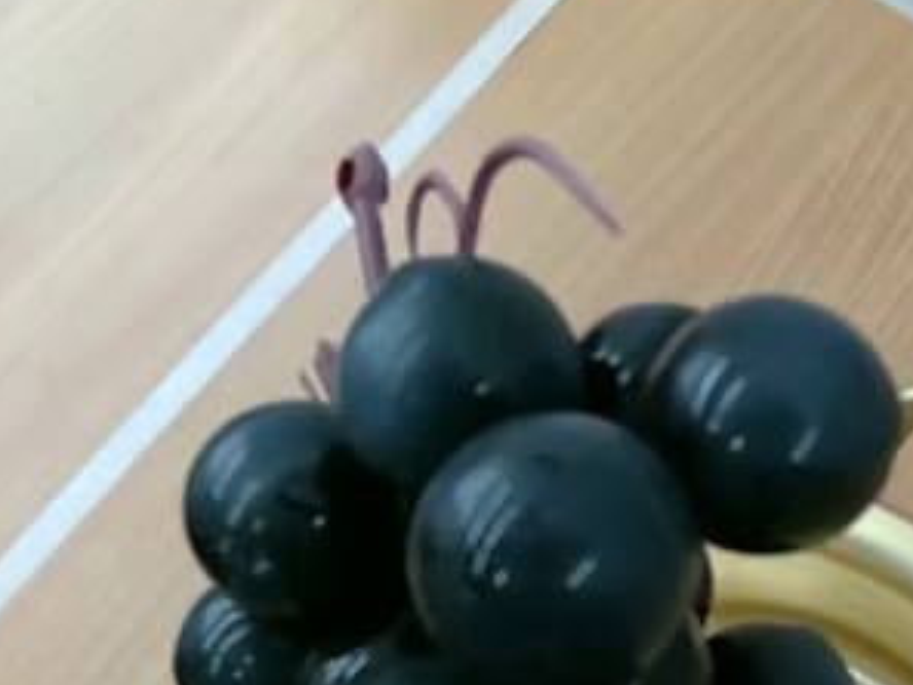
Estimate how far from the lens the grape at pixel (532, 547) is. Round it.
Roughly 4 in from the viewpoint.
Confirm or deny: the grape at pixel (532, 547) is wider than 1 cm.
Yes.
